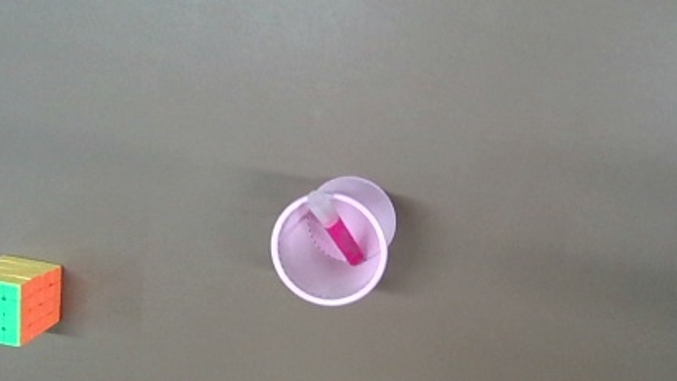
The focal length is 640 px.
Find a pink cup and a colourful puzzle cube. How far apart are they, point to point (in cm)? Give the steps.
Pink cup: pixel (311, 265), depth ≈ 54.2 cm
Colourful puzzle cube: pixel (10, 298), depth ≈ 55.3 cm
Gap in the image plane ≈ 27.0 cm
Depth gap = 55.3 − 54.2 = 1.1 cm
Straight-line distance = √(gap in the image plane² + depth gap²) = √(27.0² + 1.1²) = 27.0 cm
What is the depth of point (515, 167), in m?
0.559
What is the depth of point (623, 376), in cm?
58.9
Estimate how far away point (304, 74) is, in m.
0.556
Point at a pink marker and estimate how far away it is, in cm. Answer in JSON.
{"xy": [322, 208], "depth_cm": 46.7}
